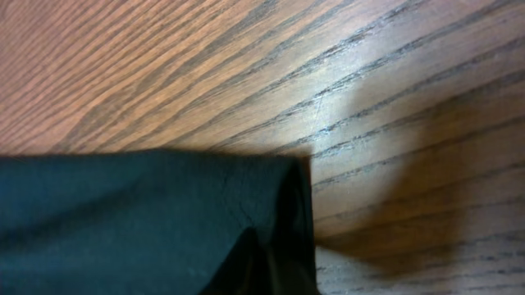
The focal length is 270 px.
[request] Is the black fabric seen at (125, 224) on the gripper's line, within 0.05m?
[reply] Nope.
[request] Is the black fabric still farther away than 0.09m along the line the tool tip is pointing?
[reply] Nope.
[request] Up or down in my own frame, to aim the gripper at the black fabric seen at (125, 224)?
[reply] Down.
